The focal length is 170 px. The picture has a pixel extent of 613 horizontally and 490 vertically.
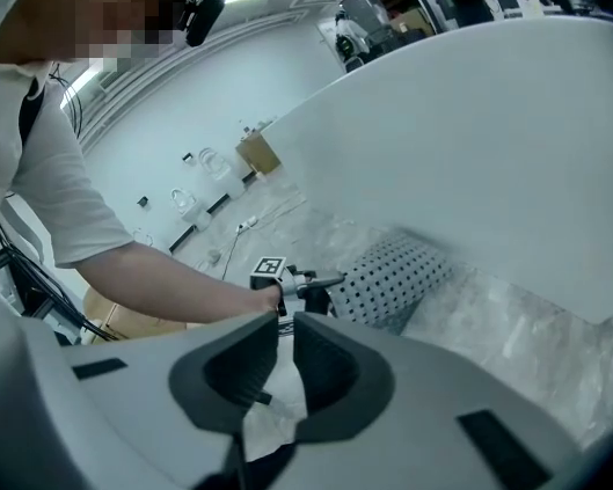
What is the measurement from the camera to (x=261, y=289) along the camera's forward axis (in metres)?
0.347

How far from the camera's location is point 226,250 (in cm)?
139.2

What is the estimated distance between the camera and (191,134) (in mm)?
2265

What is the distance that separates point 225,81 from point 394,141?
145.61 inches

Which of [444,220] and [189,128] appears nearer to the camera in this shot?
[444,220]

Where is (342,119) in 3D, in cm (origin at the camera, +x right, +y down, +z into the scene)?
(10.1, -32.3, 38.7)

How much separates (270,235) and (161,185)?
263.6cm

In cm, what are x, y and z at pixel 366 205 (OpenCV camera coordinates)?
(23.3, -14.7, 64.5)

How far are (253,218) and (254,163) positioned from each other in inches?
58.21

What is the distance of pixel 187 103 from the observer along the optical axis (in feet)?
6.577

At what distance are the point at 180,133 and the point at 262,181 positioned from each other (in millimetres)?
1774

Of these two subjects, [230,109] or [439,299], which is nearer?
[439,299]

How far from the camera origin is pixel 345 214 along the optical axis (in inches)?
33.07

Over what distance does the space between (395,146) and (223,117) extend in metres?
3.391

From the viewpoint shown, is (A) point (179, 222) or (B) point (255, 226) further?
(A) point (179, 222)

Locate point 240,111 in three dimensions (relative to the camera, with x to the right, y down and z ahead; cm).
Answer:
(-119.8, -247.8, 255.1)

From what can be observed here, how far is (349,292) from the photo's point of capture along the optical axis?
370 millimetres

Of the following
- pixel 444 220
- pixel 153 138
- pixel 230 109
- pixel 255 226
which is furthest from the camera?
pixel 230 109

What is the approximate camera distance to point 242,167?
2971 millimetres

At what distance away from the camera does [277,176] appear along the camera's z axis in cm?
211.0

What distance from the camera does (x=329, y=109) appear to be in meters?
0.383

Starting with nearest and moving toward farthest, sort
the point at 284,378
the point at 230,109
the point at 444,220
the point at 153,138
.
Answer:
the point at 444,220, the point at 284,378, the point at 153,138, the point at 230,109

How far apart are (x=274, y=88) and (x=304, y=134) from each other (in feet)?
11.634
